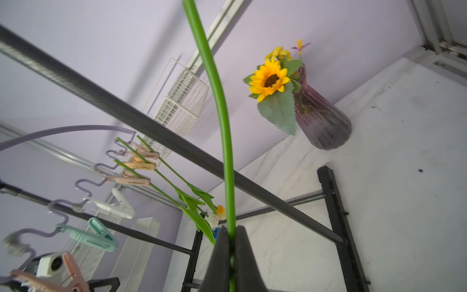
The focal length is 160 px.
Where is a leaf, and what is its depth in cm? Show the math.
Pixel: (276, 108)
Endpoints: (258, 110), (294, 108)
Span in the image = sqrt((294 - 258)^2 + (110 - 108)^2) = 36 px
Actual span ≈ 6.4 cm
Distance from the camera = focal length * actual span / span in the image = 160 * 6.4 / 36 = 28.4 cm
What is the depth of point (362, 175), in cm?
34.7
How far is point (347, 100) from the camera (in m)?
0.467
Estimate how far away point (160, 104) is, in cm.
56.2
